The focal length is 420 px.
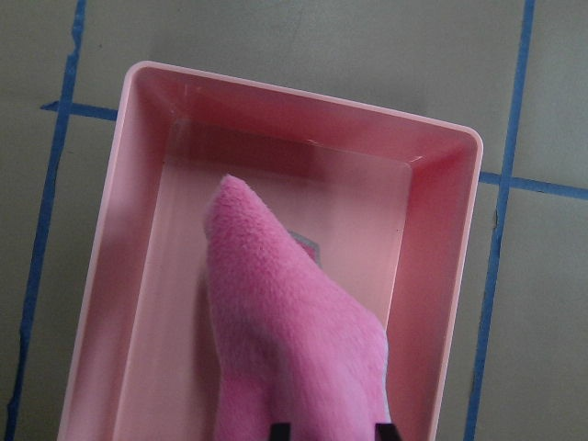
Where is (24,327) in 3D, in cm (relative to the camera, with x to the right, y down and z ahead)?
(-23.1, 9.3, 36.1)

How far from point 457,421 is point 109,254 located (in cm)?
34.2

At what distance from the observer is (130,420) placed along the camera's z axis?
1.202ft

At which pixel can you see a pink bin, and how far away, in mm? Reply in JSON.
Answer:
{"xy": [138, 230], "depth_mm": 341}

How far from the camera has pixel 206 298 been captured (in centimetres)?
37.4

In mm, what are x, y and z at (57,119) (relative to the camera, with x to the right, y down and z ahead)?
(-205, -86, 365)

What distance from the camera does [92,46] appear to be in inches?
14.52

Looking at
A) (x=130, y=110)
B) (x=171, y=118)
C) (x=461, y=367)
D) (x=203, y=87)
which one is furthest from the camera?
(x=461, y=367)

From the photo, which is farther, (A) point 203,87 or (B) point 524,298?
(B) point 524,298

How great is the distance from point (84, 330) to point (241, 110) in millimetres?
192

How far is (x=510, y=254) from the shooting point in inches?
15.96

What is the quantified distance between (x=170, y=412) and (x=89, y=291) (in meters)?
0.159

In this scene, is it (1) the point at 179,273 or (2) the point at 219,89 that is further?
(1) the point at 179,273

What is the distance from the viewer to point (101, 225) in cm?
27.2

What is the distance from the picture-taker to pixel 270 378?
200mm

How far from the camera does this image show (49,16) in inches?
14.38

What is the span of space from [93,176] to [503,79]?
0.389 metres

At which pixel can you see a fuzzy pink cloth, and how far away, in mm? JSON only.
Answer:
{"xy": [284, 339], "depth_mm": 195}

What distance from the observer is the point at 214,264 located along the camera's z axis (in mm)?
238
